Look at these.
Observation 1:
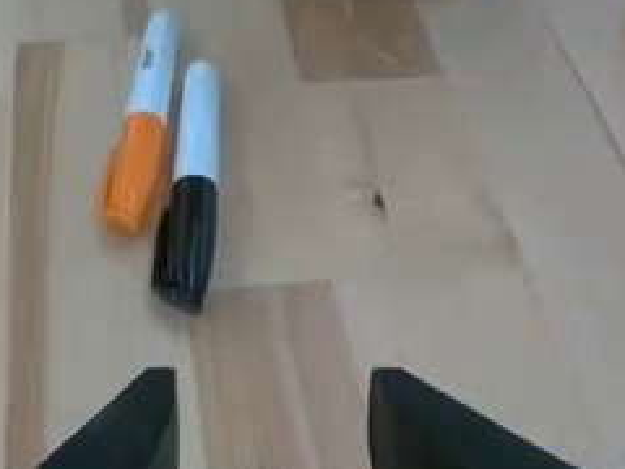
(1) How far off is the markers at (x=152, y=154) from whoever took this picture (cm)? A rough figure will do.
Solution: 23 cm, roughly.
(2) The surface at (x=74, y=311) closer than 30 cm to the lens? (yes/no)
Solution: Yes
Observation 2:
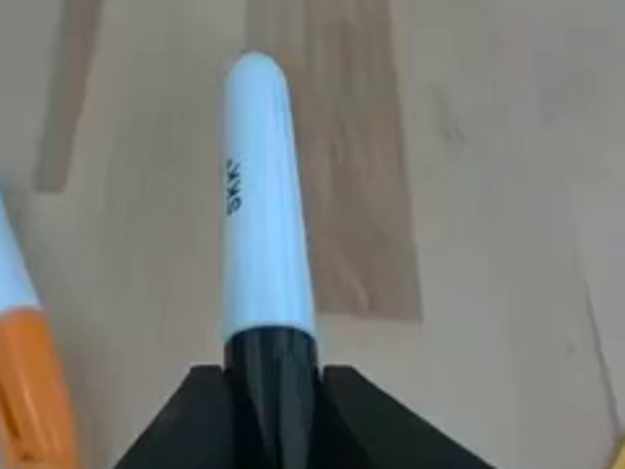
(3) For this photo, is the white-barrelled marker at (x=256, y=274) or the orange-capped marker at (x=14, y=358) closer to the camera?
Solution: The white-barrelled marker.
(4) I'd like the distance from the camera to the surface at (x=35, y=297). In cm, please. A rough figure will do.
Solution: 18 cm.
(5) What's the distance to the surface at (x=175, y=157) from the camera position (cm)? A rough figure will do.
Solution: The surface at (x=175, y=157) sits about 22 cm away.
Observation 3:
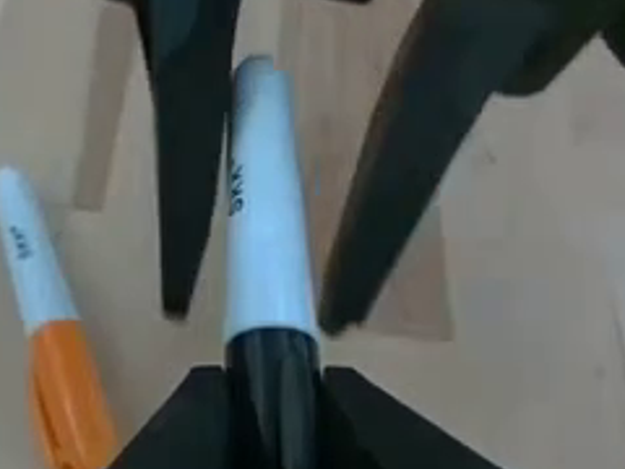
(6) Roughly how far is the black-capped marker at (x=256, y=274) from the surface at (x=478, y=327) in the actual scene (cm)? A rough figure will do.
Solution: It comes to 12 cm.
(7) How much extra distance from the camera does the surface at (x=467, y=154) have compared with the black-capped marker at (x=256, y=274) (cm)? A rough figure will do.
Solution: Approximately 15 cm.
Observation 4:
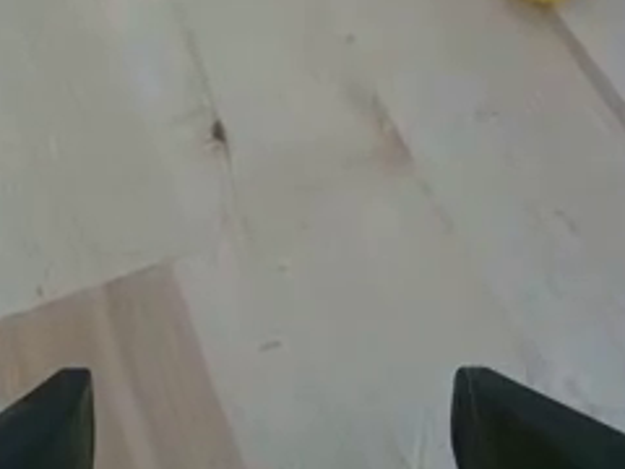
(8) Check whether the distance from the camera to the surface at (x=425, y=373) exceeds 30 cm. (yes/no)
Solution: No
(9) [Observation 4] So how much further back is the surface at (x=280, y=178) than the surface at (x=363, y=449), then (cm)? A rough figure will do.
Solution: Something like 3 cm.
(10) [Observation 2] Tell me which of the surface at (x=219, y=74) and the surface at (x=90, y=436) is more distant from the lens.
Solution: the surface at (x=219, y=74)
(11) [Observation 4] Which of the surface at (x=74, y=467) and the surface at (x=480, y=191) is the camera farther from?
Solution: The more distant is the surface at (x=480, y=191).
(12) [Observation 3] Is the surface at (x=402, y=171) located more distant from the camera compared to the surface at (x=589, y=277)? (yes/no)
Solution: No
